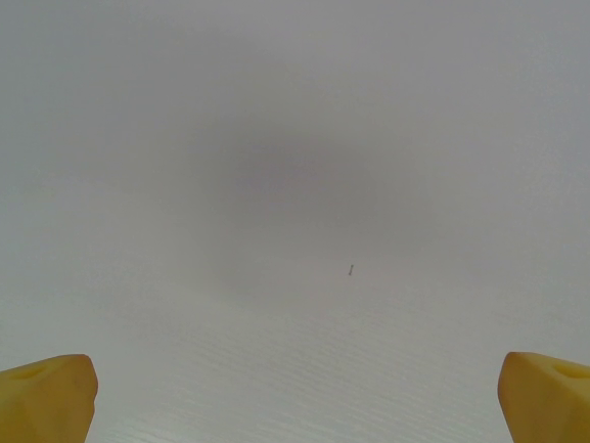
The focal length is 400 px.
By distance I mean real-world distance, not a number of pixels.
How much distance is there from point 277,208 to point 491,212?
0.119 meters

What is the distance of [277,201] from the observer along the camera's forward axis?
0.216m

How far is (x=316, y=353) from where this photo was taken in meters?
0.203

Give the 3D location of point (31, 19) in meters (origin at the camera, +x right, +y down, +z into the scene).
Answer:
(-0.151, -0.116, 0.225)

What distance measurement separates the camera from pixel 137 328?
0.198 m

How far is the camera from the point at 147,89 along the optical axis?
0.729 ft

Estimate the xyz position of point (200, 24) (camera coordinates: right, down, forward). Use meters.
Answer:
(-0.055, -0.115, 0.233)

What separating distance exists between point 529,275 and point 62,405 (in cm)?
22.4

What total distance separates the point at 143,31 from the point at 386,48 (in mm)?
142

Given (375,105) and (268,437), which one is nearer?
(268,437)

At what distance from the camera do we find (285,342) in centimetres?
20.2

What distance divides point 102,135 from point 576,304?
10.74 inches

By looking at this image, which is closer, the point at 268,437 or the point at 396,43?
the point at 268,437

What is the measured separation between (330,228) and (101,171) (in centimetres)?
12.6

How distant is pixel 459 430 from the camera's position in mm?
201

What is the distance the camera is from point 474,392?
206mm

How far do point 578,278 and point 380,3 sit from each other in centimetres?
19.4

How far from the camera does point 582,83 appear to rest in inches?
9.68

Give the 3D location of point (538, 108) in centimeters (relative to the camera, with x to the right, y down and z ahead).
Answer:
(14.4, -6.6, 24.0)

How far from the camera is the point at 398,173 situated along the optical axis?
0.225 metres
